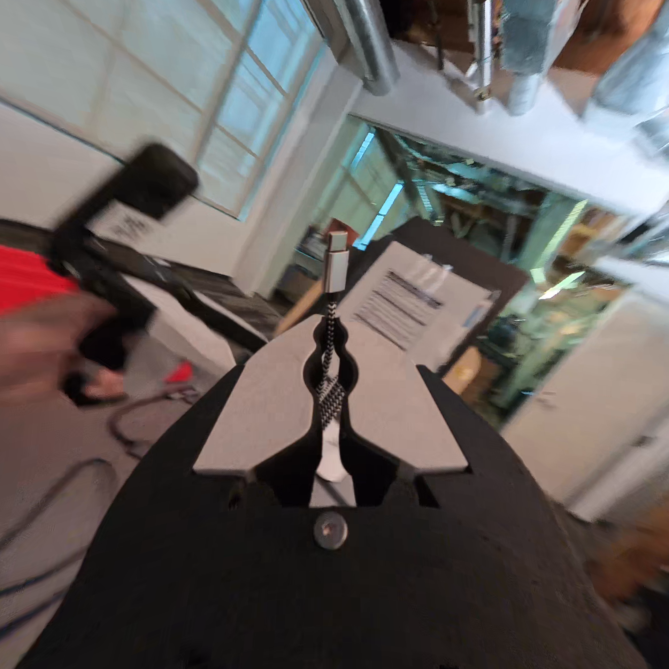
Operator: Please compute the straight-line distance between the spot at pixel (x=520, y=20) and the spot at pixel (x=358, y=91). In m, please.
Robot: Roughly 1.813 m.
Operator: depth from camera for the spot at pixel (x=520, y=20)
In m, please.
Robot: Roughly 1.677 m.
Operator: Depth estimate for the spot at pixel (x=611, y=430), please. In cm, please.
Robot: Roughly 306.5 cm.
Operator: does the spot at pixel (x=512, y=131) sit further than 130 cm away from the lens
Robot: Yes.
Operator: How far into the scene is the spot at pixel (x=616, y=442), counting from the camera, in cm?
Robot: Roughly 304.7 cm.
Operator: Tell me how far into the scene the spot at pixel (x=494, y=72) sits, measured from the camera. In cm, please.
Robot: Roughly 246.8 cm.
